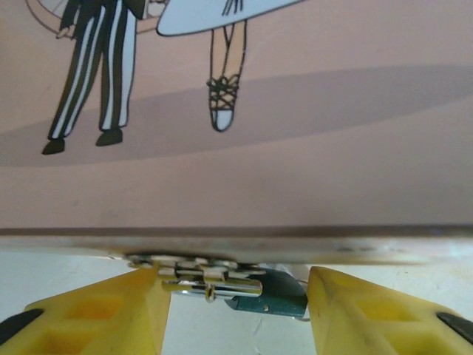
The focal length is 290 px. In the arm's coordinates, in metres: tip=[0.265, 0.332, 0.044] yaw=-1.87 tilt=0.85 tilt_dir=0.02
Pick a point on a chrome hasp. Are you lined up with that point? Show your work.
Chrome hasp: pixel (210, 281)
Spot straight below the gripper: (239, 281)
Offset right in the picture ≈ -0.003 m
Offset up in the picture ≈ 0.000 m
Picture right, in the arm's axes = (cos(yaw), sin(yaw)) = (cos(-1.87), sin(-1.87)) = (-0.295, -0.956)
Picture up, in the arm's axes = (-sin(yaw), cos(yaw)) = (0.956, -0.295)
Move = offset right × picture right + offset up × picture up = -0.003 × (-0.295, -0.956) + 0.000 × (0.956, -0.295) = (0.001, 0.003) m
Goal = tip + move = (0.265, 0.332) + (0.001, 0.003) = (0.266, 0.335) m
Length of the move = √(0.001² + 0.003²) = 0.003 m
Lined up (within 0.02 m)? 0.003 < 0.02, so yes
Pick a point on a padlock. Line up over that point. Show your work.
Padlock: pixel (275, 298)
Spot straight below the gripper: (239, 281)
Offset right in the picture ≈ 0.010 m
Offset up in the picture ≈ -0.006 m
Picture right, in the arm's axes = (cos(yaw), sin(yaw)) = (cos(-1.87), sin(-1.87)) = (-0.295, -0.956)
Picture up, in the arm's axes = (-sin(yaw), cos(yaw)) = (0.956, -0.295)
Move = offset right × picture right + offset up × picture up = 0.010 × (-0.295, -0.956) + (-0.006) × (0.956, -0.295) = (-0.009, -0.008) m
Goal = tip + move = (0.265, 0.332) + (-0.009, -0.008) = (0.256, 0.324) m
Length of the move = √((-0.009)² + (-0.008)²) = 0.012 m
Lined up before moving (within 0.02 m)? 0.012 < 0.02, so yes
